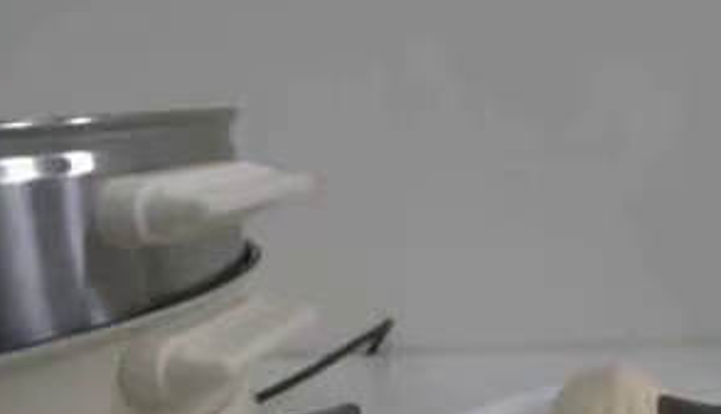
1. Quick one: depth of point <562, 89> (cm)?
About 63.5 cm.
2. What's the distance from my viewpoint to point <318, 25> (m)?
About 0.674 m.
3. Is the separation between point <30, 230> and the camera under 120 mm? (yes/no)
No.
